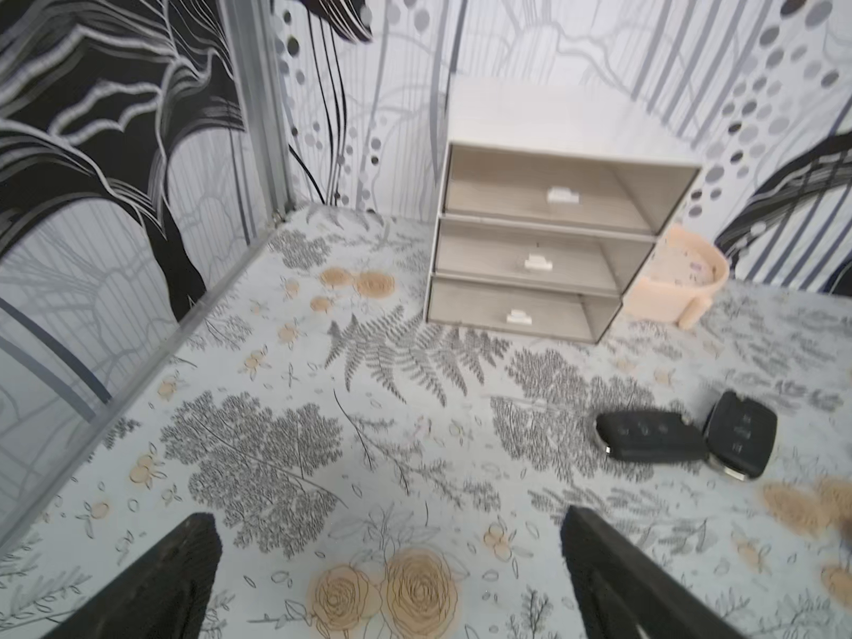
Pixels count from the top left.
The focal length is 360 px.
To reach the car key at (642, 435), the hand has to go right.
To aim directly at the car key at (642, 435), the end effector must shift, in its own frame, down.
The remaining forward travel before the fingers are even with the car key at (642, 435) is 121 mm.
